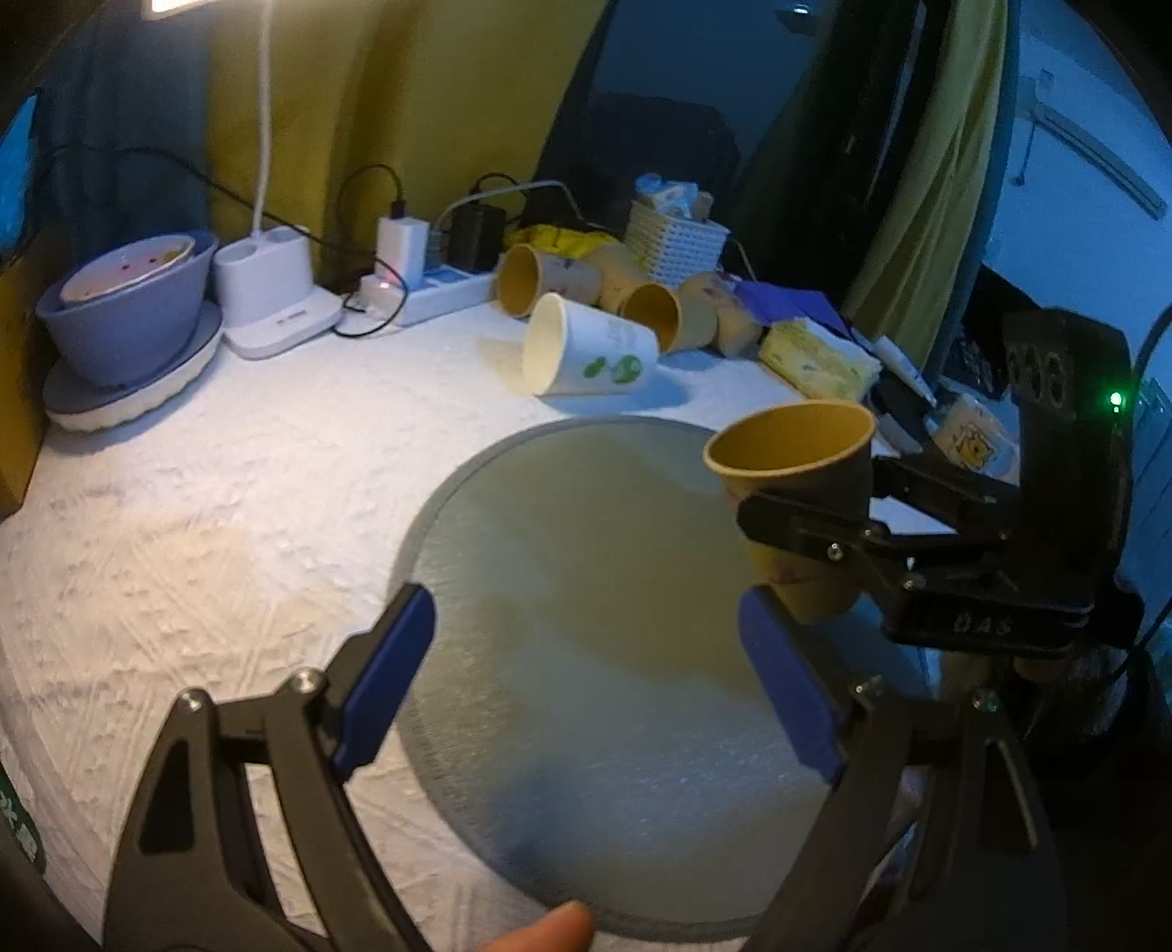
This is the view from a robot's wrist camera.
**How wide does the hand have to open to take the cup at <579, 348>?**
approximately 6 centimetres

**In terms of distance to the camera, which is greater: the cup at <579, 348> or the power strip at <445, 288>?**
the power strip

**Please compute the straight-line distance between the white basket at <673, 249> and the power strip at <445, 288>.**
approximately 27 centimetres

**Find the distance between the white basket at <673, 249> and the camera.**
approximately 48 centimetres

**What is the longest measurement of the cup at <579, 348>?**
approximately 10 centimetres

